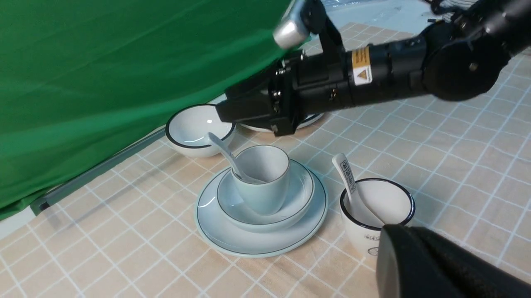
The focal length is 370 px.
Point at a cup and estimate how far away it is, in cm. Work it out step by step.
Position in the image: (262, 159)
Opposite edges: (258, 214), (261, 145)
Apparent span = √((261 − 258)² + (214 − 145)²) = 69 px
True span ≈ 9.0 cm
Distance from the camera = focal length × true span ÷ apparent span = 370 × 9.0 ÷ 69 = 48.3 cm
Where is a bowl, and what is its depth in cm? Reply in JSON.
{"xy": [194, 121], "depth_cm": 63.8}
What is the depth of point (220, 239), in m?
0.468
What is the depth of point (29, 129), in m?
0.561
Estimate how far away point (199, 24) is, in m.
0.698
